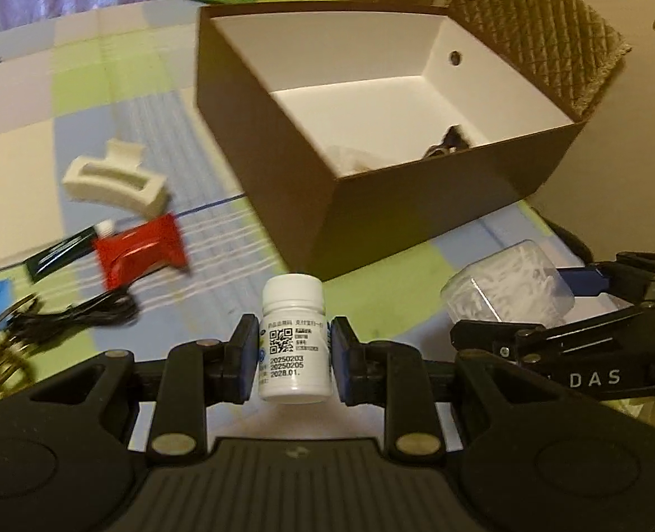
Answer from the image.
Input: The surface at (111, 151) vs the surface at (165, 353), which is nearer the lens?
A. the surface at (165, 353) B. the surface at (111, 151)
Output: A. the surface at (165, 353)
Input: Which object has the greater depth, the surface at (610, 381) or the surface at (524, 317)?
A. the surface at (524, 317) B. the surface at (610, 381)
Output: A. the surface at (524, 317)
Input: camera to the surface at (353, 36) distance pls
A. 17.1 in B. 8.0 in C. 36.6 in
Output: A. 17.1 in
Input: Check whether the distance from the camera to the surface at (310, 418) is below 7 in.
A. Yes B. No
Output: B. No
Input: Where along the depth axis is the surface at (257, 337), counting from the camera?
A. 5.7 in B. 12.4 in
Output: A. 5.7 in
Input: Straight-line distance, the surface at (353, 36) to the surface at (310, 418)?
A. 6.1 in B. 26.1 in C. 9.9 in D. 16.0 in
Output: D. 16.0 in
